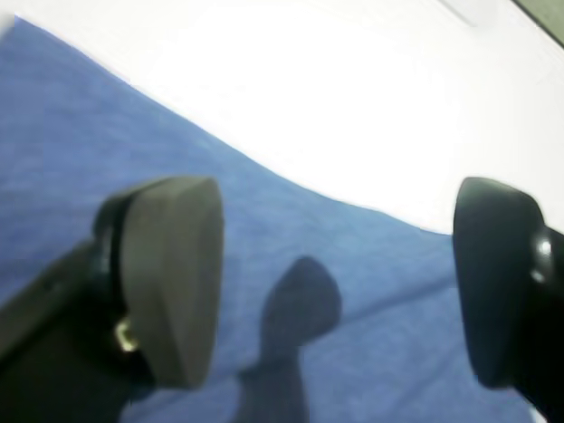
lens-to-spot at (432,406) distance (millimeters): 185
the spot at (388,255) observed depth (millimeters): 200
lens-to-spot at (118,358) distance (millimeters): 88
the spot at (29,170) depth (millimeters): 147
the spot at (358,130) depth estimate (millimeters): 214
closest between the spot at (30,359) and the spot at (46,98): spot at (30,359)
